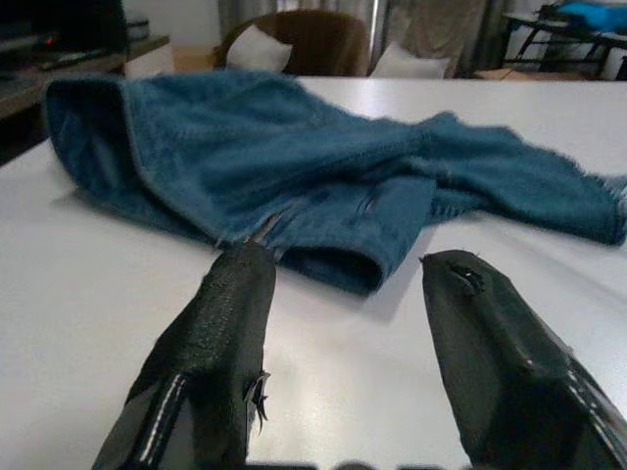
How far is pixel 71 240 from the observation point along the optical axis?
10.50 inches

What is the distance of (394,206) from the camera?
10.16 inches

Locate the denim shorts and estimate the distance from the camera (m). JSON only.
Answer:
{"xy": [293, 157], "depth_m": 0.309}

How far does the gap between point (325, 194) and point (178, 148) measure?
0.395 ft

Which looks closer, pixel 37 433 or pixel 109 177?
pixel 37 433

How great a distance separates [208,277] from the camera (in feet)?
0.255

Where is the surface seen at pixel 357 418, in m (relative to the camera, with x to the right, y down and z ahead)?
(0.018, 0.075, 0.165)

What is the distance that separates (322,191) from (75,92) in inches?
7.80

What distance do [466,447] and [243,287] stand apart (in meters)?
0.055

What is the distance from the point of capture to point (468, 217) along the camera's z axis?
0.303 m

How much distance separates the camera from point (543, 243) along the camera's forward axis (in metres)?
0.278

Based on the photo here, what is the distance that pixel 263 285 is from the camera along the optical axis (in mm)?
85

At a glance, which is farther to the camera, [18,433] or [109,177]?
[109,177]

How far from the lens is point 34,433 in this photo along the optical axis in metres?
0.158

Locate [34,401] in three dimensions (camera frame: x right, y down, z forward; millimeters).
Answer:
(-119, 70, 169)

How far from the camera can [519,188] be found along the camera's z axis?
1.011ft

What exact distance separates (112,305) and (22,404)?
6.1 centimetres

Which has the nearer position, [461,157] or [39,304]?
[39,304]
